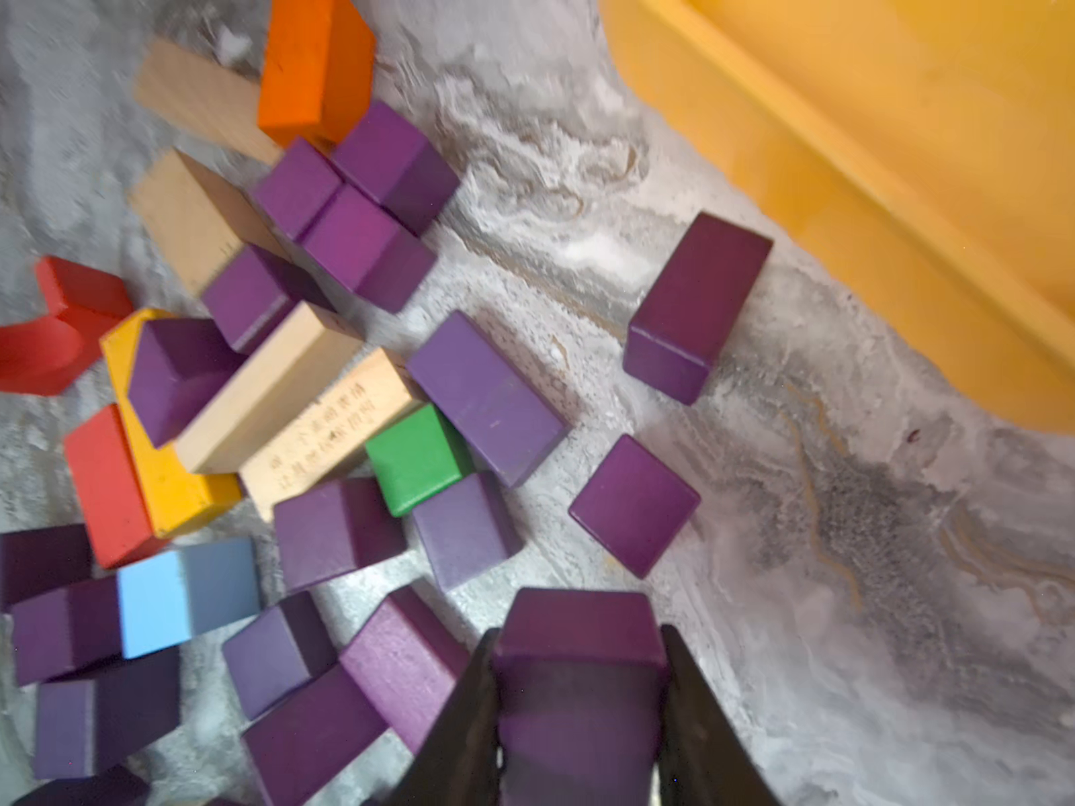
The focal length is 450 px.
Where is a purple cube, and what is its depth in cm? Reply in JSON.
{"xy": [633, 505], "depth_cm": 13.6}
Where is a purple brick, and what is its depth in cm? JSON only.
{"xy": [682, 323], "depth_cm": 14.7}
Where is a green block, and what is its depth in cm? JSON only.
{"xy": [418, 455], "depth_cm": 16.7}
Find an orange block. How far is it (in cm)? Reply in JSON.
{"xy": [320, 54], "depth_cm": 17.9}
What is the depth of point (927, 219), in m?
0.094
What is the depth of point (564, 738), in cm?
8.0
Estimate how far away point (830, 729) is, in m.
0.143
